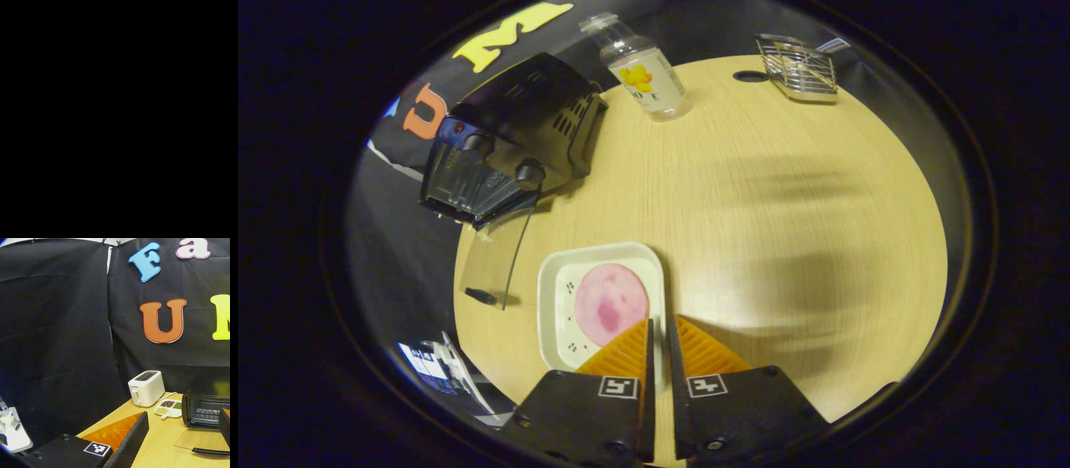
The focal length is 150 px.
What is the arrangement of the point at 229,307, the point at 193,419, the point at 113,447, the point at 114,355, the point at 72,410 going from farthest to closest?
the point at 114,355 → the point at 72,410 → the point at 229,307 → the point at 193,419 → the point at 113,447

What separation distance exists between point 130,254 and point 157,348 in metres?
0.820

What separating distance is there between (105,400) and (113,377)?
20.2 cm

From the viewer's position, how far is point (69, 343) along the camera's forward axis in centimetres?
90.1

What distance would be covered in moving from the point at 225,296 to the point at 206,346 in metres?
0.333

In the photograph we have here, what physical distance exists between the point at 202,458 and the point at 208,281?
3.049ft

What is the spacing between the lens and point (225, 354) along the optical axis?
0.598 metres

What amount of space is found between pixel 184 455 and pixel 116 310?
3.199 feet

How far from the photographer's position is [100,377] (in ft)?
3.271

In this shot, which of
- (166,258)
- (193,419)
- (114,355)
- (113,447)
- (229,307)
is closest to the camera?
(113,447)

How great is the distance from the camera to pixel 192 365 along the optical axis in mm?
730

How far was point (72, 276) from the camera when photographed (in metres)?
0.861

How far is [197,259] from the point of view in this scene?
0.600m

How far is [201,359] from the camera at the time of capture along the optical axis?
2.268 ft

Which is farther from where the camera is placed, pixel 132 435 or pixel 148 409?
pixel 148 409

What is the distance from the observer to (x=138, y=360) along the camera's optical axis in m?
0.965

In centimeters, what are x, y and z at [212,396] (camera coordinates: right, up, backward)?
(28.7, -16.3, -36.5)

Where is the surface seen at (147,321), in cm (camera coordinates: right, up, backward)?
(19.6, 21.7, -88.3)

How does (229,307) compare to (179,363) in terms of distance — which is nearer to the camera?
(229,307)

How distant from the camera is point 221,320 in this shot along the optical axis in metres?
0.595

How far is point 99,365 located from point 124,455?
0.918m

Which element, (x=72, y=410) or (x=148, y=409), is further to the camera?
(x=72, y=410)

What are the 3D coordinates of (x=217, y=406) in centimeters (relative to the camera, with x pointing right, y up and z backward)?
(40.6, -27.5, -47.9)
